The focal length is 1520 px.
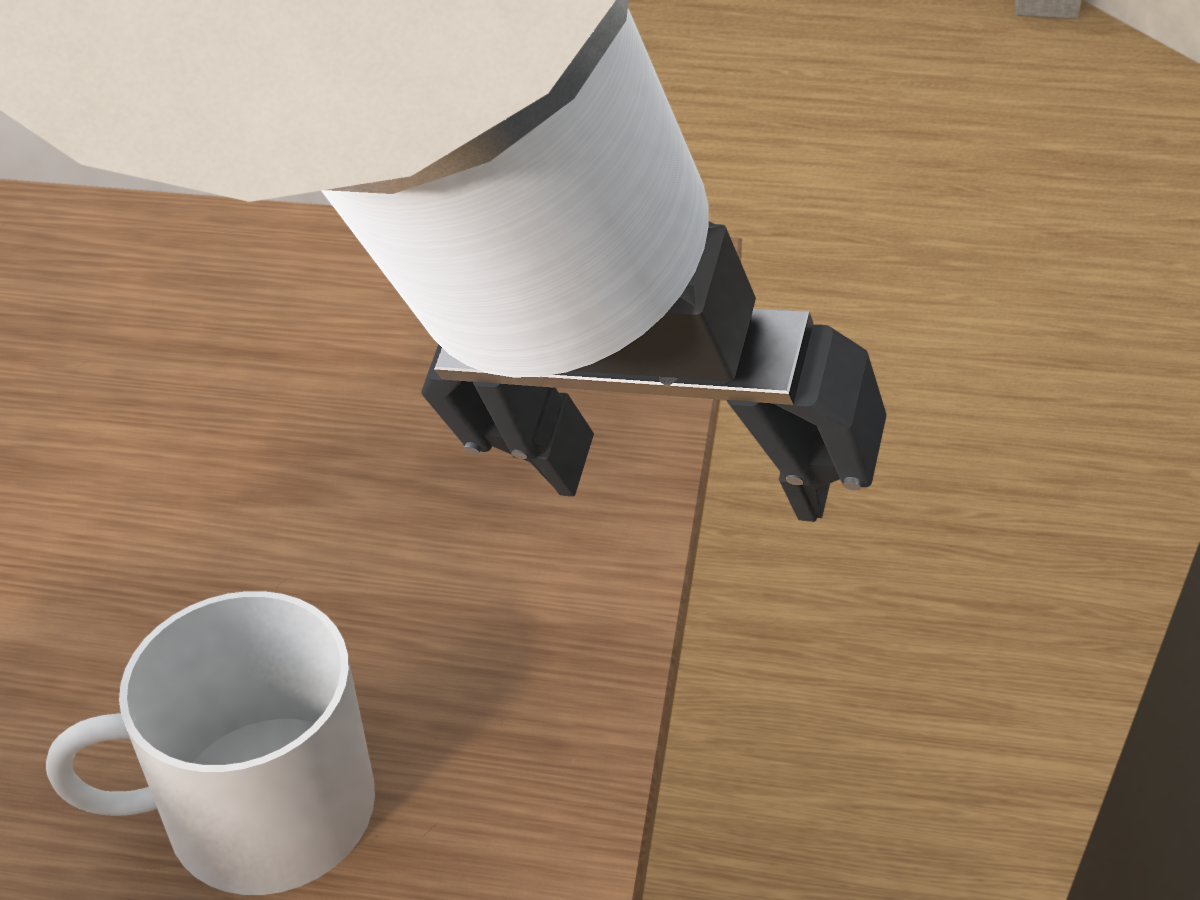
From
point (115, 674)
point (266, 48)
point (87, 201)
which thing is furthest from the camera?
point (87, 201)

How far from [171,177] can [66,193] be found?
2.780ft

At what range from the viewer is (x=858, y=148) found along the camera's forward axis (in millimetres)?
2612

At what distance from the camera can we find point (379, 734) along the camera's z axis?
2.246ft

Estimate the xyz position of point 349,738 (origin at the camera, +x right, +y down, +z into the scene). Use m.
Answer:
(-0.100, 0.115, 0.609)

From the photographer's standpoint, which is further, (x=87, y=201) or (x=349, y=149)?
(x=87, y=201)

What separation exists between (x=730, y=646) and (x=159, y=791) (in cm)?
128.3

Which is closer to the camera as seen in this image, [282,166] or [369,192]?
[282,166]

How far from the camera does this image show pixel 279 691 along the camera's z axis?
26.49 inches

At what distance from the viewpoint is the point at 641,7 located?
2991mm

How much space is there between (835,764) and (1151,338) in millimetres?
916

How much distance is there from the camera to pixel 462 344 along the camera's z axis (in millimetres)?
323

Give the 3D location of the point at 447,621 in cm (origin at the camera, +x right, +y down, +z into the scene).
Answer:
(-7.3, 8.2, 73.2)

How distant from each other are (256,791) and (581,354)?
0.33 m

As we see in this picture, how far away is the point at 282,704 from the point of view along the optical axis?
2.229 ft

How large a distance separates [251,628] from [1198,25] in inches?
102.33

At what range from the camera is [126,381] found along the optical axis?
2.834ft

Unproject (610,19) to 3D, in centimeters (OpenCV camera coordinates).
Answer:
(0.2, -7.5, 26.4)

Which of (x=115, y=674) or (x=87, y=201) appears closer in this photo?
(x=115, y=674)

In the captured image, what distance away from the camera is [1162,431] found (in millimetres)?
2088

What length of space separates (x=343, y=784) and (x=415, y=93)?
445 millimetres

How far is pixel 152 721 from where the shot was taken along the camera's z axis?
62.7cm

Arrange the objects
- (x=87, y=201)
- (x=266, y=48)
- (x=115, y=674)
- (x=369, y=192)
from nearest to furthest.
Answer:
(x=266, y=48), (x=369, y=192), (x=115, y=674), (x=87, y=201)
